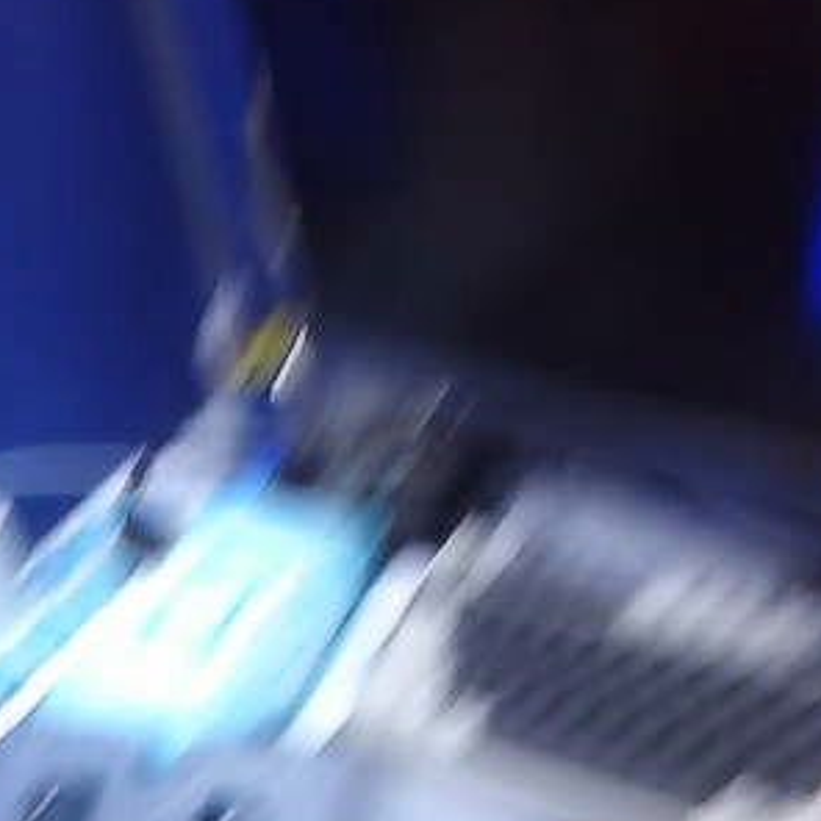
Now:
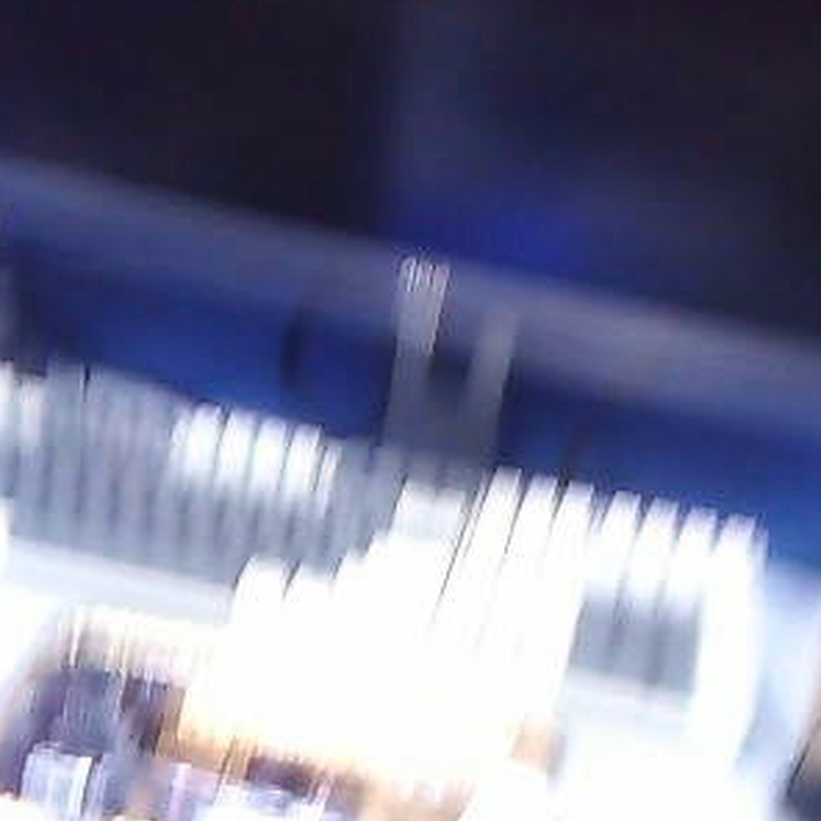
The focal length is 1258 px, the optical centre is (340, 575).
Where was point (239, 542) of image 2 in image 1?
[718, 750]
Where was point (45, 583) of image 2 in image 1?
[523, 786]
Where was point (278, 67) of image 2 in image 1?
[752, 318]
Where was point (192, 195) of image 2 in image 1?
[659, 422]
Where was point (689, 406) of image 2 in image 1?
out of view
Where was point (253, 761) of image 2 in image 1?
out of view
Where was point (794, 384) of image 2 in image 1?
out of view
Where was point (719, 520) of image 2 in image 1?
out of view
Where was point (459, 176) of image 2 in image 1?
out of view
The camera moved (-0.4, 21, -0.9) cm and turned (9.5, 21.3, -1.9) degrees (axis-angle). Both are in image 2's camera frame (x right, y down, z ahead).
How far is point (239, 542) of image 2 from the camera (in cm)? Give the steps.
Same point in image 1: (718, 750)
Lens distortion: small
With the camera's turn undone = (718, 750) rotated by (-9.5, -21.3, 1.9) degrees = (234, 965)
Shift in y = 965 - 542 = 423 px
Pixels from centre = 965 - 575 = 390 px
Depth = (focal length * move down - pixels from centre * move ahead) / shift = (1258 * 21 - 390 * (-0.9)) / 423 = (26418 - (-351)) / 423 = 26769 / 423 = 63.3 cm
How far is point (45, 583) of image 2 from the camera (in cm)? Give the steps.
Same point in image 1: (523, 786)
Lens distortion: small
With the camera's turn undone = (523, 786) rotated by (-9.5, -21.3, 1.9) degrees = (34, 1015)
Shift in y = 1015 - 583 = 432 px
Pixels from centre = 1015 - 575 = 440 px
Depth = (focal length * move down - pixels from centre * move ahead) / shift = (1258 * 21 - 440 * (-0.9)) / 432 = (26418 - (-396)) / 432 = 26814 / 432 = 62.1 cm
